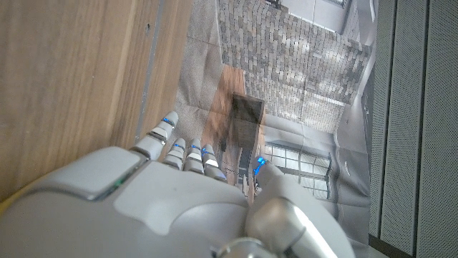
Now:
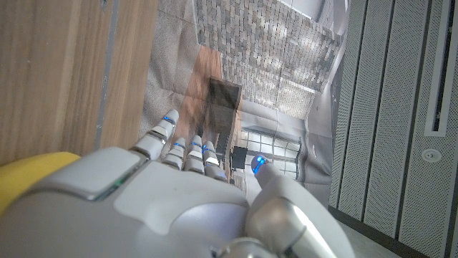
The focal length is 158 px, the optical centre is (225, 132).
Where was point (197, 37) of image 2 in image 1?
[221, 57]
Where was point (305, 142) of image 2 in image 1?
[336, 159]
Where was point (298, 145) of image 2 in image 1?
[327, 161]
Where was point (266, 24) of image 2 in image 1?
[288, 40]
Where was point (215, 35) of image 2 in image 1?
[238, 54]
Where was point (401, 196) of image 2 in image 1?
out of view
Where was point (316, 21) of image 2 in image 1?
[340, 33]
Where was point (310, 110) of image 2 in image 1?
[339, 123]
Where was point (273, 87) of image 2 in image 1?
[296, 100]
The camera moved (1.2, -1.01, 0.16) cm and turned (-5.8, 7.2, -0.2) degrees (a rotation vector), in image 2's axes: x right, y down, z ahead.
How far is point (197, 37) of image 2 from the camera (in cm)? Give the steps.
Same point in image 1: (221, 57)
Lens distortion: small, but non-square pixels can throw off triangulation
Estimated depth ~ 54.1 cm
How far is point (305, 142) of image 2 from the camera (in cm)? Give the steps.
Same point in image 1: (336, 159)
Lens distortion: small
With the camera's turn undone = (336, 159) rotated by (5.8, -7.2, 0.2) degrees = (308, 142)
Disparity in x = 308 - 305 = 3 px, too small to triangulate
Estimated depth ~ 69.3 cm
